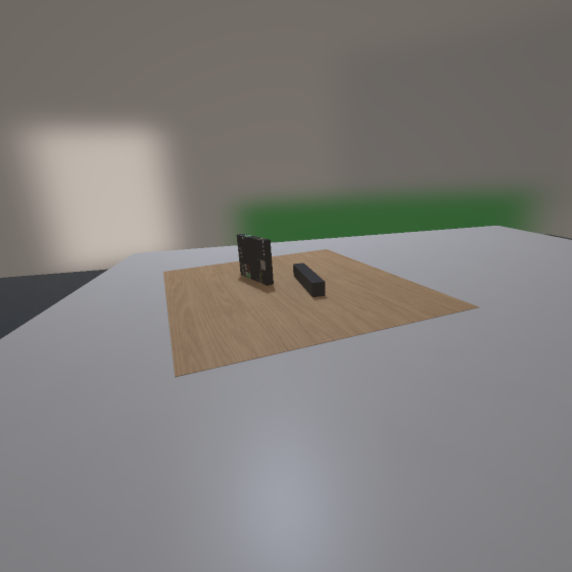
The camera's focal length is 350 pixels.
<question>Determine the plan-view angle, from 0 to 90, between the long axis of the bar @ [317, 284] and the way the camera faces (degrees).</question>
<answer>11°</answer>
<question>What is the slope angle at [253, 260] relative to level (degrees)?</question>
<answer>90°</answer>
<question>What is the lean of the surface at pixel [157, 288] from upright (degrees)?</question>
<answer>90°</answer>
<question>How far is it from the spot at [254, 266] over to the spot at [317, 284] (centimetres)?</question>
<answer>15.2 centimeters</answer>
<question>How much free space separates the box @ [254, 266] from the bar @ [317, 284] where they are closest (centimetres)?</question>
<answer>4.6 centimeters</answer>
